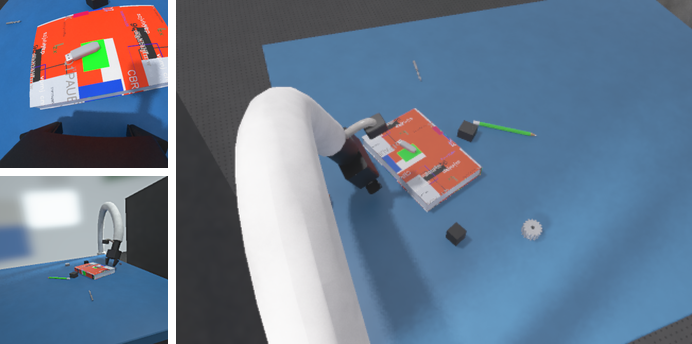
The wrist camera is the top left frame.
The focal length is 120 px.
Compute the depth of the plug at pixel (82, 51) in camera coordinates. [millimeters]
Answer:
141
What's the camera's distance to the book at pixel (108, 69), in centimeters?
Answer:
13.7
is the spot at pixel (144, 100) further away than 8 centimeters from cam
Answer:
yes
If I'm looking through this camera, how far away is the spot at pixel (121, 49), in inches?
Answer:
5.6
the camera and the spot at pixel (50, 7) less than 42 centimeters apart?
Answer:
yes
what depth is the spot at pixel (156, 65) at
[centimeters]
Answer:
12.4
